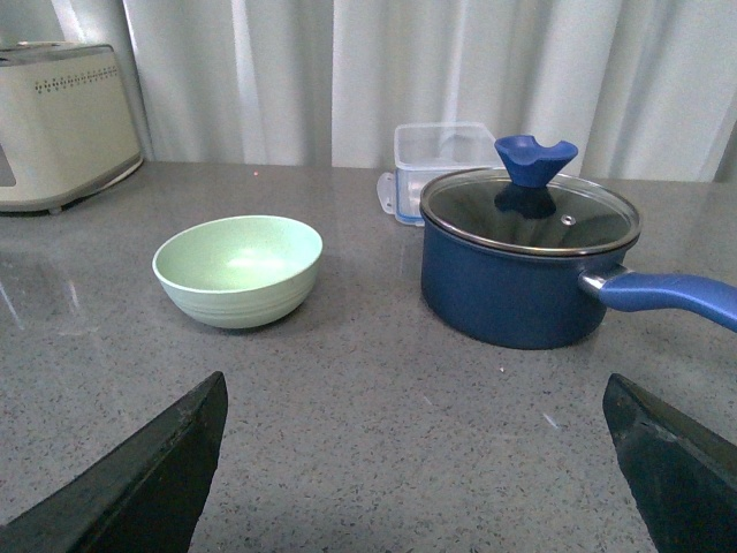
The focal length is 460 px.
<question>In this picture, how far from the camera is the spot at pixel <182, 237> in inches?</question>
<answer>15.2 in.</answer>
<question>Less than 20 in between the lens and the spot at pixel <54, 19>?</question>
<answer>No.</answer>
<question>How far from the camera would you say the spot at pixel <329, 346> is in inches?</question>
<answer>13.6 in.</answer>
<question>Give me the range from the camera to the spot at pixel <44, 27>. I need it in inches.</question>
<answer>26.7 in.</answer>
<question>From the camera, how far is the spot at pixel <268, 293> in inches?</question>
<answer>13.0 in.</answer>
<question>What's the distance to the spot at pixel <440, 469> from the camera position in inches?</question>
<answer>9.9 in.</answer>
<question>What's the camera's distance to the spot at pixel <128, 217> in inches?</question>
<answer>22.4 in.</answer>
